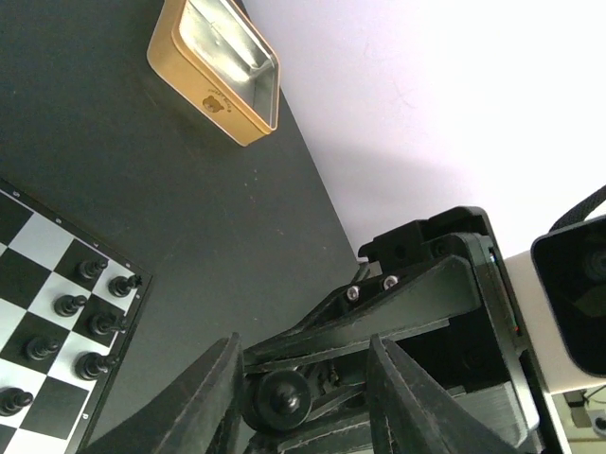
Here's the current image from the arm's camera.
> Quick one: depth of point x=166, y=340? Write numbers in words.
thirty-four centimetres
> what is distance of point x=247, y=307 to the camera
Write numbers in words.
forty-five centimetres
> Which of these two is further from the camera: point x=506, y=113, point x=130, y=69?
point x=506, y=113
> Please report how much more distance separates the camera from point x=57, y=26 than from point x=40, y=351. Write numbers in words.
eleven centimetres
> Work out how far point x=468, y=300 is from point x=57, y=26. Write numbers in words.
forty-two centimetres
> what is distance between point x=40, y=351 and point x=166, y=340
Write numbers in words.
twelve centimetres
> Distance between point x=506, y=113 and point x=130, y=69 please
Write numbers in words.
sixty centimetres
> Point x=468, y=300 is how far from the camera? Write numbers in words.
twelve centimetres
